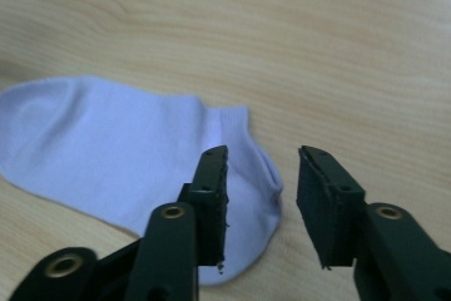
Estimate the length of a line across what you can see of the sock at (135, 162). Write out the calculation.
Physical size ≈ 8.2 cm
Edge pixels: (105, 220), (170, 96)
Size in pixels = sqrt((170 - 105)^2 + (220 - 96)^2) = 140 px
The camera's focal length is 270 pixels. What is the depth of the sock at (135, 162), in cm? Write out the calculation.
Distance = focal length * physical size / size in pixels = 270 * 8.2 / 140 = 15.8 cm
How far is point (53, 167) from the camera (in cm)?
15.3
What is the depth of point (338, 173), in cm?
7.9
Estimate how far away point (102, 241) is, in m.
0.134
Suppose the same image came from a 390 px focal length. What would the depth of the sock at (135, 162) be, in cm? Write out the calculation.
Distance = focal length * physical size / size in pixels = 390 * 8.2 / 140 = 22.8 cm
